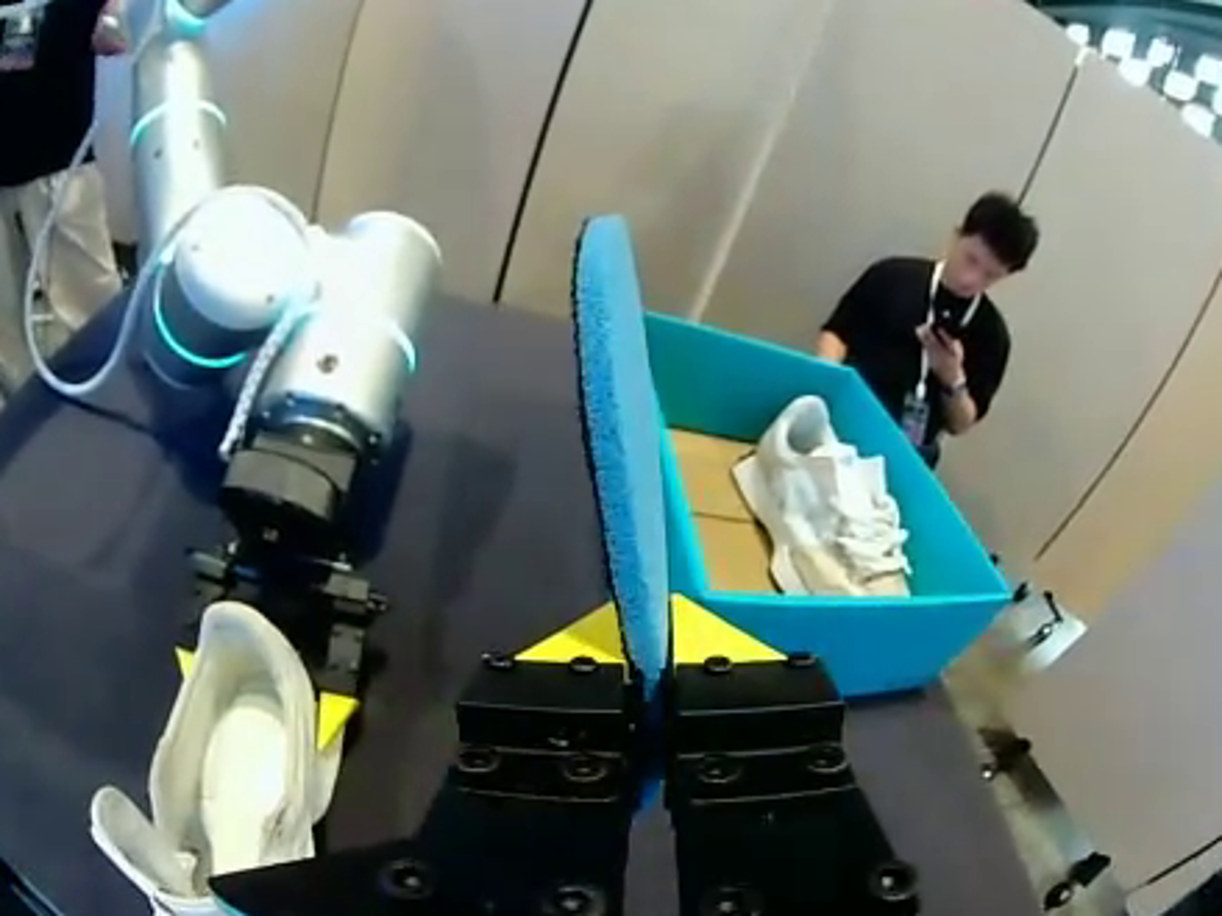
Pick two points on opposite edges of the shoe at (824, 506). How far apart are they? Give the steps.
Physical span ~ 12.4 cm
Edge pixels: (766, 529), (883, 484)
Span in the image = sqrt((883 - 766)**2 + (529 - 484)**2) = 125 px
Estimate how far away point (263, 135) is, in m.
1.488
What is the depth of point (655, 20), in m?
1.305
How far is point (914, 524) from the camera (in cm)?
52.0
